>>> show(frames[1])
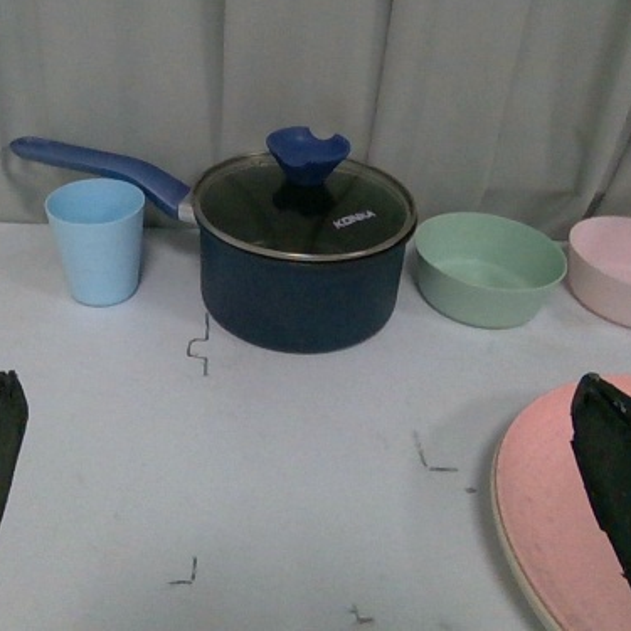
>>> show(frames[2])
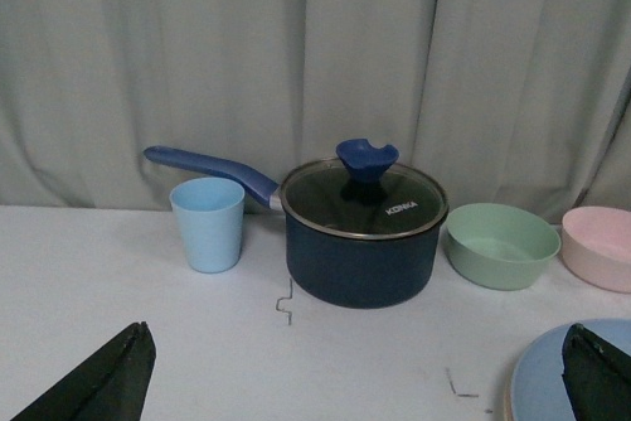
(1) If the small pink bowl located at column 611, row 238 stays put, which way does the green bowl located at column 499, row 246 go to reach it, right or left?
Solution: right
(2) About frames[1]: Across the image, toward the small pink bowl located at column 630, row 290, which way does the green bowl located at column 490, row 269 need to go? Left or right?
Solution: right
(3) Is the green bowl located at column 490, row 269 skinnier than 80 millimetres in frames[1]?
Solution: No
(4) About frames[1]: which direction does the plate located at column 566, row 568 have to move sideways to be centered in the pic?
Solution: left
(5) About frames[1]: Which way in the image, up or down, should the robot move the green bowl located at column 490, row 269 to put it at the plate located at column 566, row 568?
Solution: down
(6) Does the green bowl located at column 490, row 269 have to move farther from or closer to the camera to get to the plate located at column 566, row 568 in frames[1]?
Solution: closer
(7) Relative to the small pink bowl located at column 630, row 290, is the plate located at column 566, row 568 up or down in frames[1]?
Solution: down
